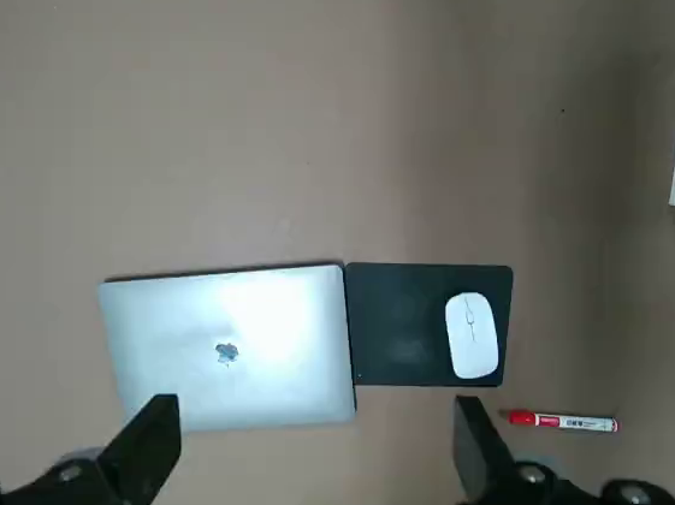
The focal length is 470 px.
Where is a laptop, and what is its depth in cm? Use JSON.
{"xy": [250, 349], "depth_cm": 59.3}
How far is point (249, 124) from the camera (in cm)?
54.5
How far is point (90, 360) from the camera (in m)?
0.609
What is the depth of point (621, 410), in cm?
61.3
